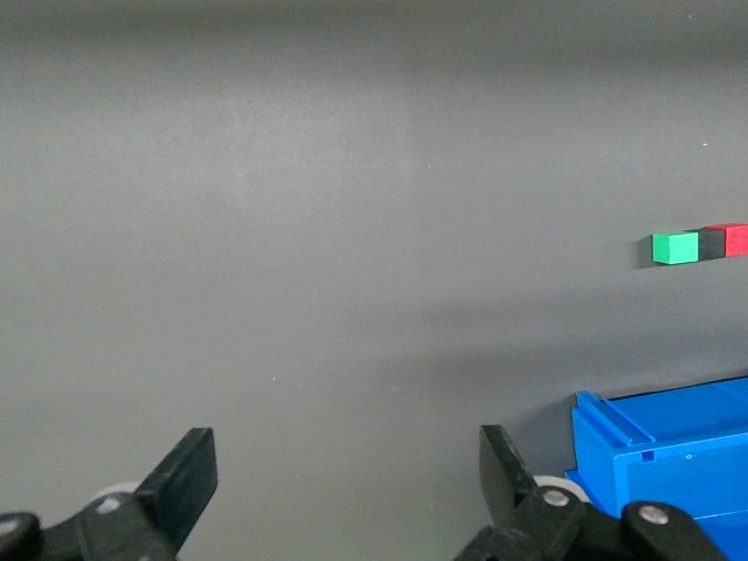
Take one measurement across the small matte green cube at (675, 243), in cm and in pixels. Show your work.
Real size: about 3.9 cm
Edges: (675, 231), (675, 263)
Size in pixels = 263 - 231 = 32 px
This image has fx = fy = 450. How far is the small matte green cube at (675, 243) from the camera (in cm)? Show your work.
Distance from the camera = focal length * real size / size in pixels = 450 * 3.9 / 32 = 54.8 cm
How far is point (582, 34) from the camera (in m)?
0.535
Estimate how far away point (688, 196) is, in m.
0.571
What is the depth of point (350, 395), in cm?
60.5
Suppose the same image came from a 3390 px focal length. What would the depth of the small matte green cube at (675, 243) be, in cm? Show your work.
Distance from the camera = focal length * real size / size in pixels = 3390 * 3.9 / 32 = 413.2 cm
